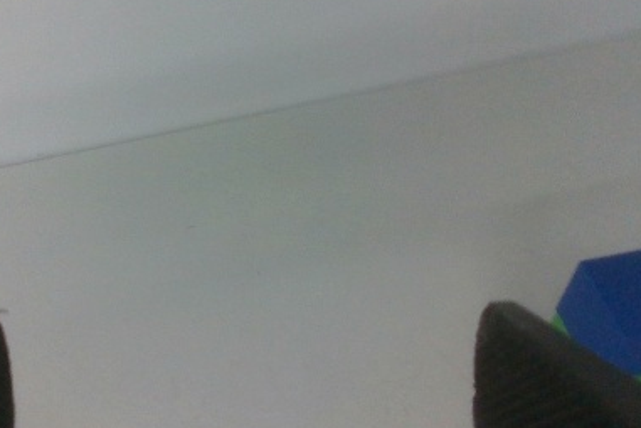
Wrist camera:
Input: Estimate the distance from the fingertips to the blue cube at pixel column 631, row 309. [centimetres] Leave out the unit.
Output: 35.8
